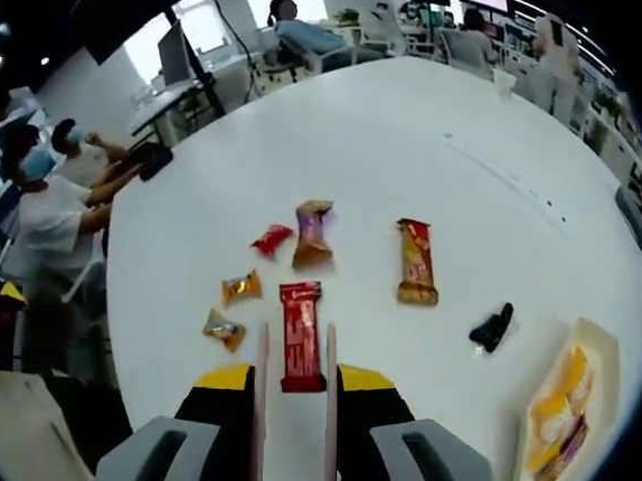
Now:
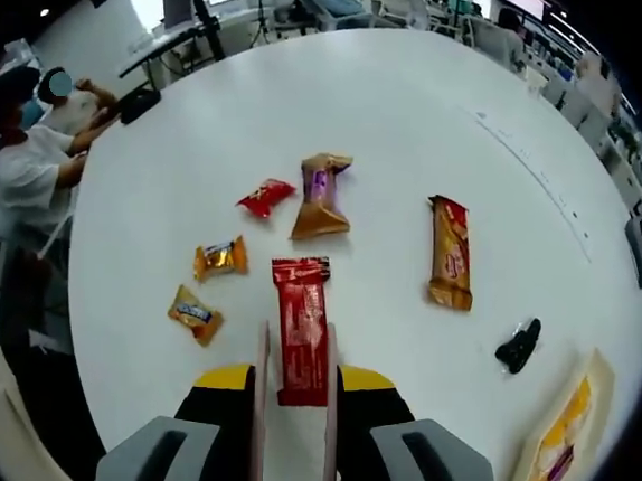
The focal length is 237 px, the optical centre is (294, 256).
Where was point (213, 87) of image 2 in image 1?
[218, 145]
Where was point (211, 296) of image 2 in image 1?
[236, 315]
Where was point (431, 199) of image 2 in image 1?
[398, 222]
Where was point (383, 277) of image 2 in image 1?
[362, 288]
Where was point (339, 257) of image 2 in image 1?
[328, 278]
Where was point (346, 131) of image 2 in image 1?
[329, 177]
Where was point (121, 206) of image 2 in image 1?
[153, 252]
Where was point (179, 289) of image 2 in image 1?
[211, 311]
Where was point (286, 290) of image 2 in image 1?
[288, 306]
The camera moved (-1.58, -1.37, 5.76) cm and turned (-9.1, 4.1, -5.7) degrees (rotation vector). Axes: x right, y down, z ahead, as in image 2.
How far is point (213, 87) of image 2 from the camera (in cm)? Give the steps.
Same point in image 1: (218, 145)
Lens distortion: too large to triangulate
Estimated depth ≈ 31.6 cm
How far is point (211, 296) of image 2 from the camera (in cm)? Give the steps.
Same point in image 1: (236, 315)
Lens distortion: small
With the camera's turn undone = (236, 315) rotated by (9.1, -4.1, 5.7) degrees = (216, 270)
Disparity in y = 270 - 296 = -26 px
Pixels from centre = 270 - 256 = 14 px
Depth = (focal length * move down - pixels from centre * move ahead) / disparity = (237 * (-1.37) - 14 * 5.76) / (-26) = (-324.69 - 80.64) / (-26) = -405.33 / (-26) = 15.6 cm
